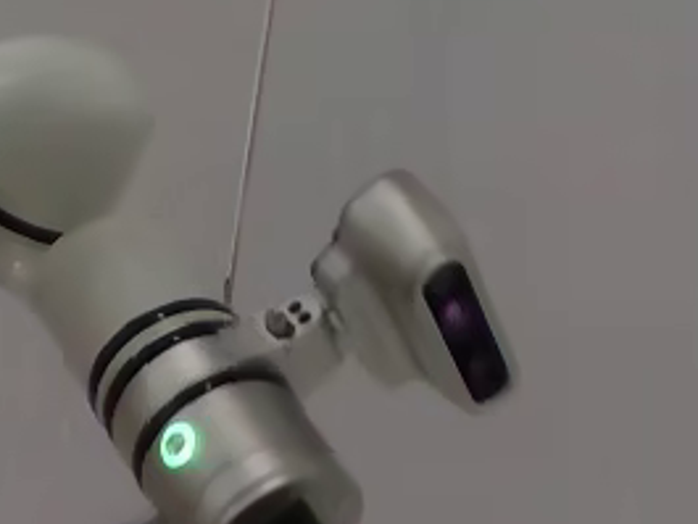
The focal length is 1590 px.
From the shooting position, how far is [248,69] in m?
0.737

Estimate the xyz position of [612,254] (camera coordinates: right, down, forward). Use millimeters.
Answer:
(128, -4, 768)

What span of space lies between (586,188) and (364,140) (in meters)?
0.110

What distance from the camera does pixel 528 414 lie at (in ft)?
2.522

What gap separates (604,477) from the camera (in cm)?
77.7

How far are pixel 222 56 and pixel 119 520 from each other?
0.224 m

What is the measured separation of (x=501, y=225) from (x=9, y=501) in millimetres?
267

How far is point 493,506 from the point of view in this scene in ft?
2.524

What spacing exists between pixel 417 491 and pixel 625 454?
0.346ft

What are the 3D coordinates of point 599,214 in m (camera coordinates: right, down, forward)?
(0.121, -0.023, 0.765)

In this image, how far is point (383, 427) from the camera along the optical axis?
2.488 feet

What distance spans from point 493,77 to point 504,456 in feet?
0.599

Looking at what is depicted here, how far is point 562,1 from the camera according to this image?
75.3 cm

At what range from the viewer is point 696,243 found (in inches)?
30.45

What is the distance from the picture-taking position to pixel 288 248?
744 millimetres

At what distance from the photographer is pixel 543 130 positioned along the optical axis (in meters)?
0.757

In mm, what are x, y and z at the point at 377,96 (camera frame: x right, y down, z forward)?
(14, -77, 745)

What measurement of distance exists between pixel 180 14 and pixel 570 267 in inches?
8.59
